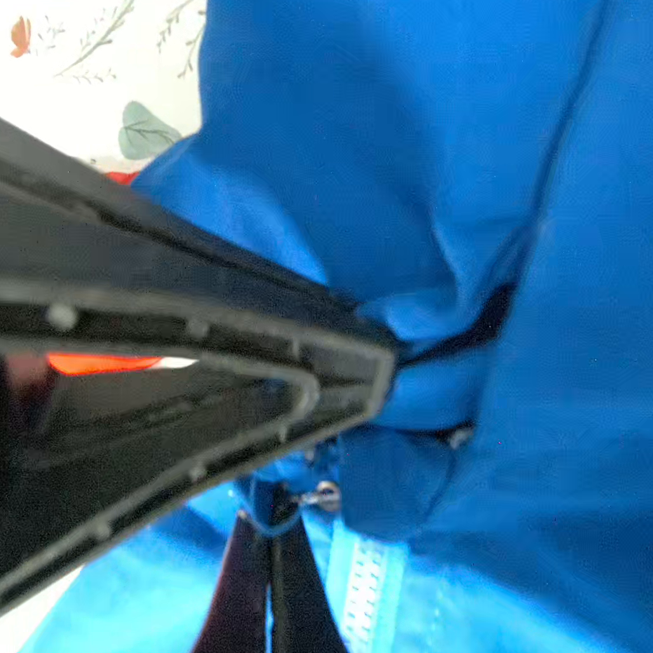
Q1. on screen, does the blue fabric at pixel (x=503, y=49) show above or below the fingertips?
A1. above

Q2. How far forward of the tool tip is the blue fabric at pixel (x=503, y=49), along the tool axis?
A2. 0.5in

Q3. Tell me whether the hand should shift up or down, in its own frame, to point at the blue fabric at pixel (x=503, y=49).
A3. up

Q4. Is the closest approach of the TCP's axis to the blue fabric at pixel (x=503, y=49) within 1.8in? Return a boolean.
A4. false

